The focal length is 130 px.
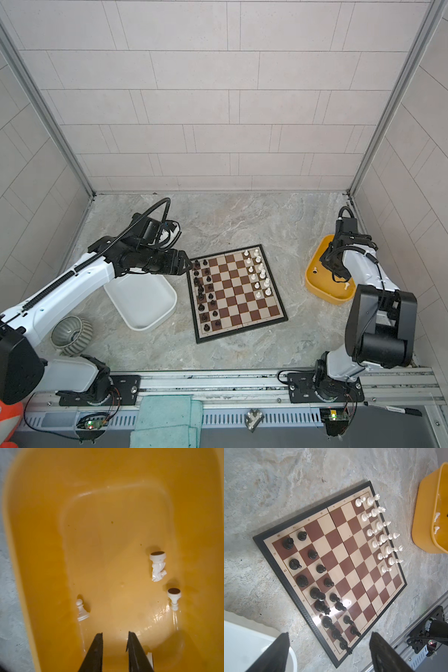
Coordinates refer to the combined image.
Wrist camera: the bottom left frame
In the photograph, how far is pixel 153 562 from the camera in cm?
14.4

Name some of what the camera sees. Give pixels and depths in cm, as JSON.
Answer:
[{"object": "knight", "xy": [157, 566], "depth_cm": 14.0}, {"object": "yellow tub", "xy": [35, 549], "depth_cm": 12.4}, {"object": "pawn", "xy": [174, 598], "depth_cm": 14.1}]

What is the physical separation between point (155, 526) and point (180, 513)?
28mm

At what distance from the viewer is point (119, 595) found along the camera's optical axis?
0.521 feet

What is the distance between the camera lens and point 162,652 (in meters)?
0.155

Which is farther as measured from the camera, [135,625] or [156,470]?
[135,625]

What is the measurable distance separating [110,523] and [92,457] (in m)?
0.059

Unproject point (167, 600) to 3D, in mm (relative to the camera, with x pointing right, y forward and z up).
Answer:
(70, 151, -48)

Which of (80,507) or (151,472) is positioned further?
(80,507)

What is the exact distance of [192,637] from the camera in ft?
0.438

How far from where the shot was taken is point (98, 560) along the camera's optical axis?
0.523 feet

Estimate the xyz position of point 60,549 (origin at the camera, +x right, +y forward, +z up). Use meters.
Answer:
(-0.063, 0.157, 0.012)

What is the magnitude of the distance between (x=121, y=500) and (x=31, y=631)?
153mm

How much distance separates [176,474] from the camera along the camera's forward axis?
117 mm

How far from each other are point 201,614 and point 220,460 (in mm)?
115

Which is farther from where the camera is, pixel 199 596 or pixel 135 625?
pixel 135 625

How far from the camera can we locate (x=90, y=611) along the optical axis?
0.164 m

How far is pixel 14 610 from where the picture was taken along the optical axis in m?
0.183
